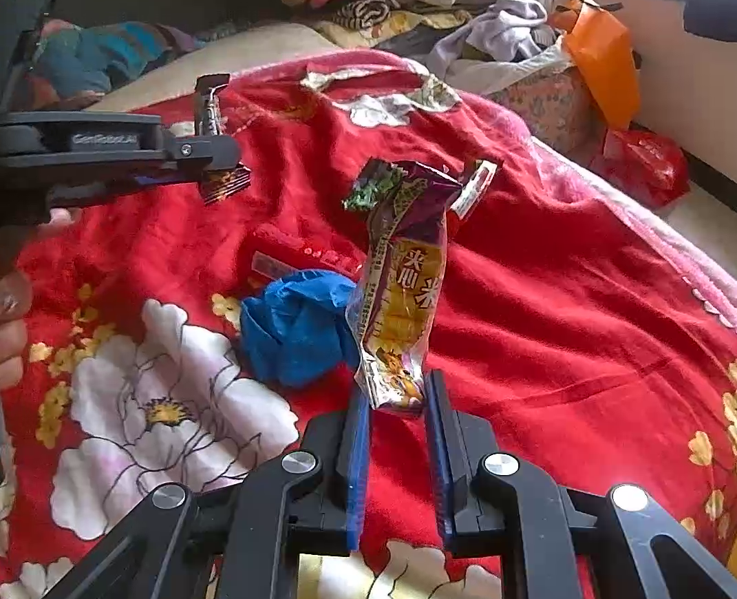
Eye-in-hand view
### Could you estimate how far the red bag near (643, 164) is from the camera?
108.0cm

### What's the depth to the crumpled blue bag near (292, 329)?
19.7cm

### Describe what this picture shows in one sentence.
A black two-jawed gripper is at a snack packet above a red floral blanket, while a second black gripper at the left holds a dark wrapper and a crumpled blue item lies on the blanket.

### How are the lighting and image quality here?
The scene is lit well enough to see clearly, though the image is a little soft and grainy.

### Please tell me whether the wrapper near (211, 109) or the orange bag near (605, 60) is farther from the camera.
The orange bag

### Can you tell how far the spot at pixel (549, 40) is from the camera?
112.0cm

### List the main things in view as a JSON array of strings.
["black grippers", "purple and yellow snack packet", "dark wrapper", "crumpled blue item", "red packet", "red floral blanket", "orange bag", "red plastic bag", "pile of clothes or fabric", "part of a hand"]

